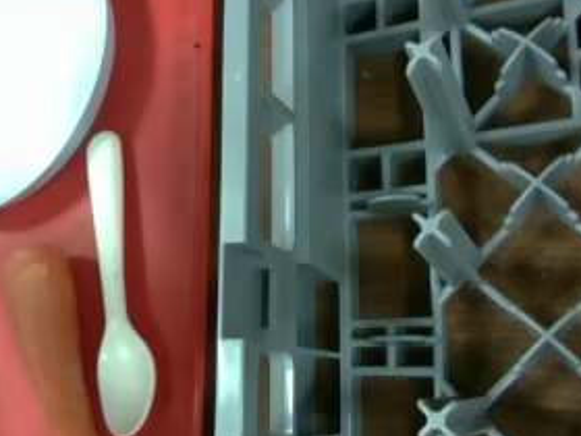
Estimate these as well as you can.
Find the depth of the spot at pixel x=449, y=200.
Around 28.2 centimetres.

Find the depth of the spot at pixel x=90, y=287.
Around 34.0 centimetres.

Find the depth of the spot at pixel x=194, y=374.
Around 30.5 centimetres.

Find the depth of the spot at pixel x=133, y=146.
Around 35.1 centimetres.

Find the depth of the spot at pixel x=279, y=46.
Around 25.4 centimetres.

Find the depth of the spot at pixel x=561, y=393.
Around 25.3 centimetres.

